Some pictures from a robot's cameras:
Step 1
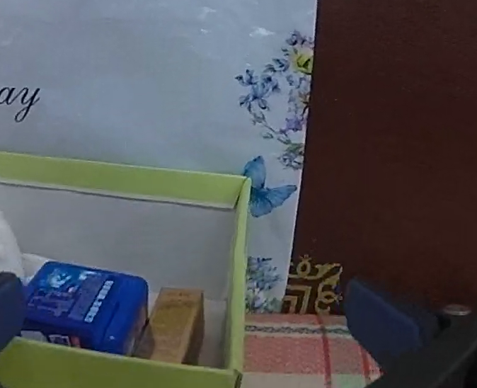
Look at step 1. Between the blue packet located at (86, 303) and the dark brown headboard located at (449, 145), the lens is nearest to the blue packet.
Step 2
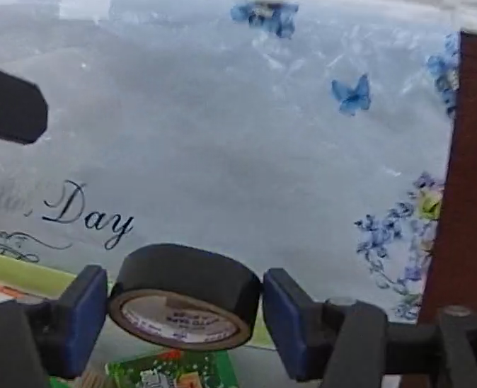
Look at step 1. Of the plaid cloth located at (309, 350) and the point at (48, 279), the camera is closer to the point at (48, 279).
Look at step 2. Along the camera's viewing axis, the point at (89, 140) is 26.1 centimeters out.
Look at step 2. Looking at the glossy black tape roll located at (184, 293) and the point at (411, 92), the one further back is the point at (411, 92).
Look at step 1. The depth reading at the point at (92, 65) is 27.5 centimeters.
